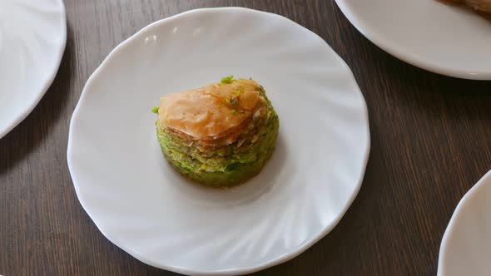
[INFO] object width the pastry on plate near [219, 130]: 2.5 inches
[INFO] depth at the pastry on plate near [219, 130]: 15.1 inches
